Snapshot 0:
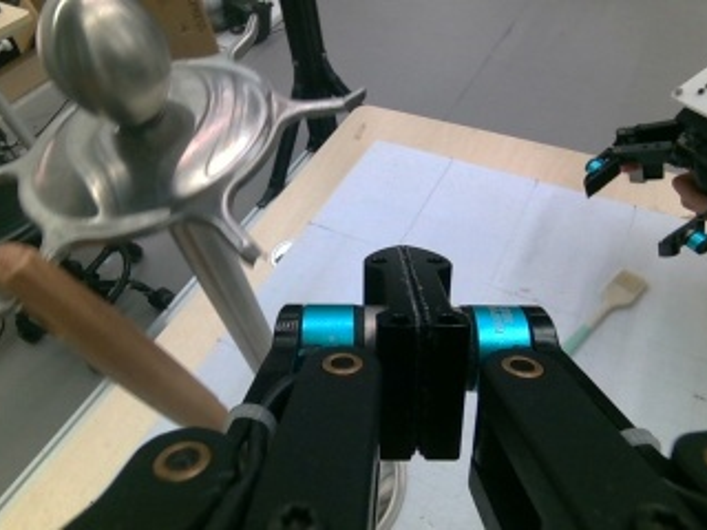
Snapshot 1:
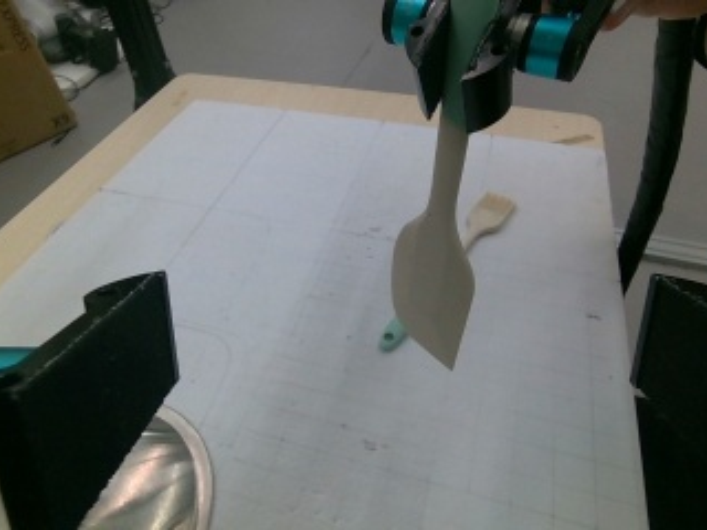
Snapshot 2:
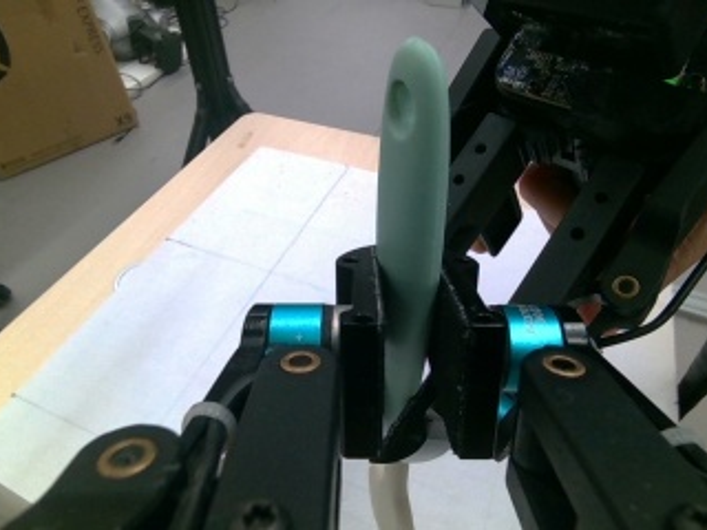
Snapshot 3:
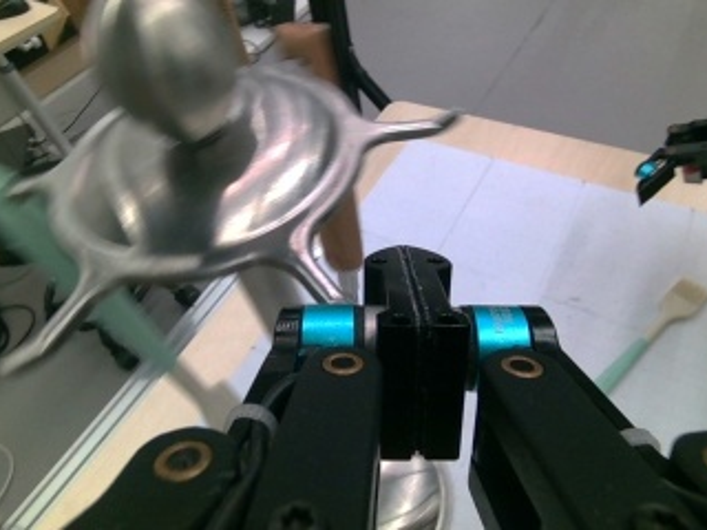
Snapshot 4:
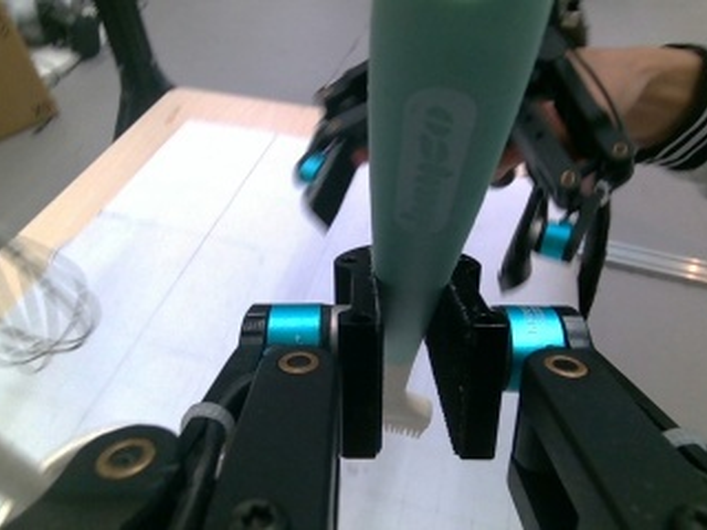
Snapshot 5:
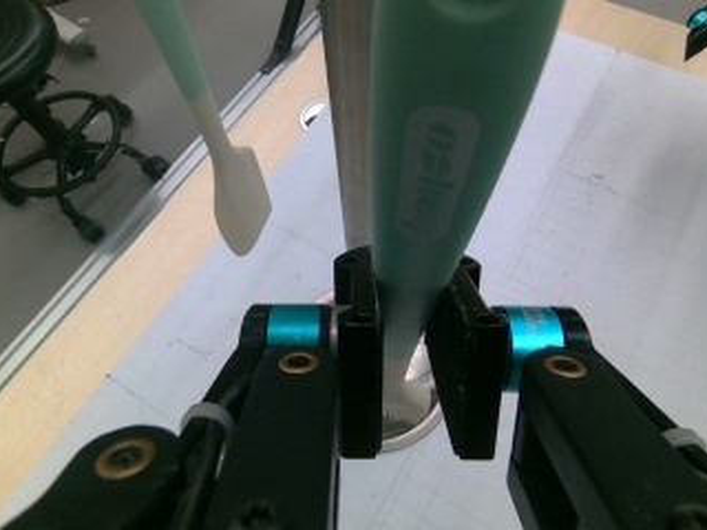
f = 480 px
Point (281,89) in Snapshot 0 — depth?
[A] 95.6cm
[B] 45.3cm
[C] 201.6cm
C
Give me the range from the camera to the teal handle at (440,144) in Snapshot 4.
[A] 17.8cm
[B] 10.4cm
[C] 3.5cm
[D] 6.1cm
D
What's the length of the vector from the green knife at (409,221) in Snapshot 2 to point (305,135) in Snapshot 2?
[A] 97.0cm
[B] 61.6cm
B
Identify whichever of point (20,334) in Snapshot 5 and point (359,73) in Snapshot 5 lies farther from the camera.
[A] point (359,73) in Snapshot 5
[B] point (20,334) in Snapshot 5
B
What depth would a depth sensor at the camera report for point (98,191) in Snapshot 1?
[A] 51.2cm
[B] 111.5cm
A
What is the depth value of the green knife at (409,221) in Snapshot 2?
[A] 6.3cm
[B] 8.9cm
B
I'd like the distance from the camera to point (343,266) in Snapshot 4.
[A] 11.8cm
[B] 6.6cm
A
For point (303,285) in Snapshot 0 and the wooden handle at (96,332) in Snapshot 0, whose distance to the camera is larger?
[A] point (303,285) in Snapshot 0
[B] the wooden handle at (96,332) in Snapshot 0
A
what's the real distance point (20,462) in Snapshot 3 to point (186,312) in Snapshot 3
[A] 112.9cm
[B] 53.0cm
B
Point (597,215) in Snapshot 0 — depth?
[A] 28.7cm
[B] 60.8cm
B
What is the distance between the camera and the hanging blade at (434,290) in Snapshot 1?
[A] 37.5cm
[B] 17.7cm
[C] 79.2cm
B
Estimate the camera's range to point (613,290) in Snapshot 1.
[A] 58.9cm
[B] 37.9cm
B
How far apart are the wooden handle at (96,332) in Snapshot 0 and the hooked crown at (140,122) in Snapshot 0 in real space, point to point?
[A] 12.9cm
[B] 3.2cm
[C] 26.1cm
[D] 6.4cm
D
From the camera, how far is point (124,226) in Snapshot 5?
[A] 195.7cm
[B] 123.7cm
B
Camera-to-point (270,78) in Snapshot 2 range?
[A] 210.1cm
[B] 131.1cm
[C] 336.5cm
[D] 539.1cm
A
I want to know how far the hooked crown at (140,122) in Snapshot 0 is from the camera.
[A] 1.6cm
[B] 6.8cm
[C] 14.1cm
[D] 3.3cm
C
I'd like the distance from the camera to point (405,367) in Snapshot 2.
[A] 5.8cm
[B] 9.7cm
B
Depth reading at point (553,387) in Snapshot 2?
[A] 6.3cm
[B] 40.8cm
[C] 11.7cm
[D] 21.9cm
A
